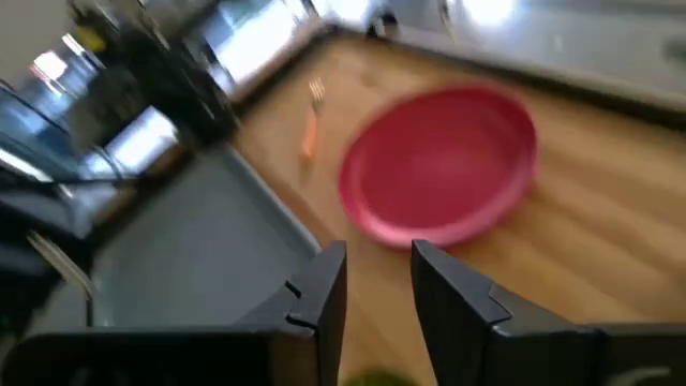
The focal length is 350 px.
The spot at pixel (549, 189) lies at roughly 37.6 cm from the camera.
The spot at pixel (347, 249) lies at roughly 44.8 cm from the camera.
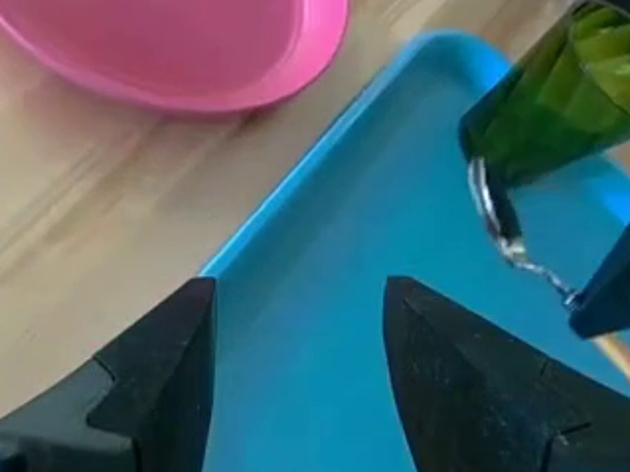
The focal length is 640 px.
The spot at pixel (336, 202) lies at roughly 39.7 cm from the camera.
The spot at pixel (109, 401) lies at roughly 6.3 cm from the camera.
